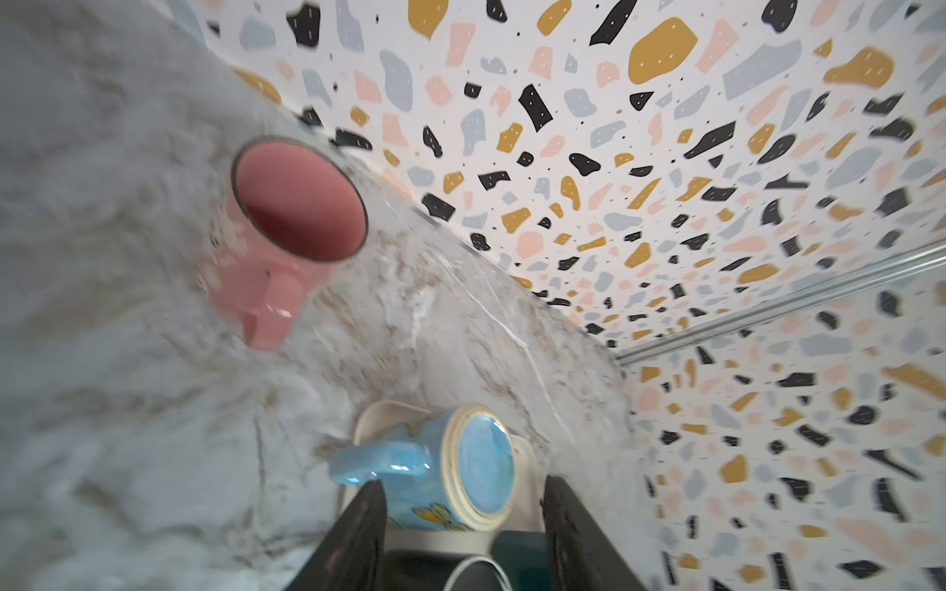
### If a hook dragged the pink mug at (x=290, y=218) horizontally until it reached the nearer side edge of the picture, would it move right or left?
left

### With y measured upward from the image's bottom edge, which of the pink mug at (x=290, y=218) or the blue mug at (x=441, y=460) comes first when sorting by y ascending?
the blue mug

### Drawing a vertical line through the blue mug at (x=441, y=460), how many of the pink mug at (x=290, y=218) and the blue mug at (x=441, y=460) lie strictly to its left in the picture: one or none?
one

